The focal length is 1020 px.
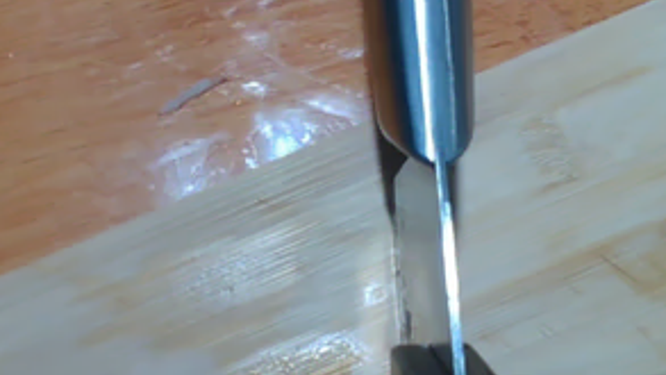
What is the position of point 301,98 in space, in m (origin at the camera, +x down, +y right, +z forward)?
(-0.026, -0.009, 0.297)

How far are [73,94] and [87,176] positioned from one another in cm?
2.5

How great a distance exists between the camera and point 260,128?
295 mm

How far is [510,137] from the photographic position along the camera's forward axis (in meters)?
0.28

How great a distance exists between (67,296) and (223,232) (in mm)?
45

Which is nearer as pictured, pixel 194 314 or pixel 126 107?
pixel 194 314

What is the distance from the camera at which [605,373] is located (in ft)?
0.88

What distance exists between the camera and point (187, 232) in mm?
275

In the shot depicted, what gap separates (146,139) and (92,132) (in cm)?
1.6

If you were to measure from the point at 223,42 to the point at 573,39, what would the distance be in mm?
99

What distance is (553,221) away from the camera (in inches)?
10.79

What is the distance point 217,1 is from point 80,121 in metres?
0.05

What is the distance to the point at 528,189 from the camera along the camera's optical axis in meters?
0.28

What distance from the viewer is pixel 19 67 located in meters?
0.30

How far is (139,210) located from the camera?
0.29 meters

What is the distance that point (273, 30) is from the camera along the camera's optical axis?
0.984ft

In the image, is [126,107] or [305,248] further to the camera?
[126,107]

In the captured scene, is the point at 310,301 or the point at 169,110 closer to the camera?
the point at 310,301

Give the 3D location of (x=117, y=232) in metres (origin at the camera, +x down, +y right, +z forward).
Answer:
(0.012, -0.058, 0.275)

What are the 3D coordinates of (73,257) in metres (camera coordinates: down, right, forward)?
(0.019, -0.070, 0.274)

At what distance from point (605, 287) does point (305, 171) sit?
3.26 inches
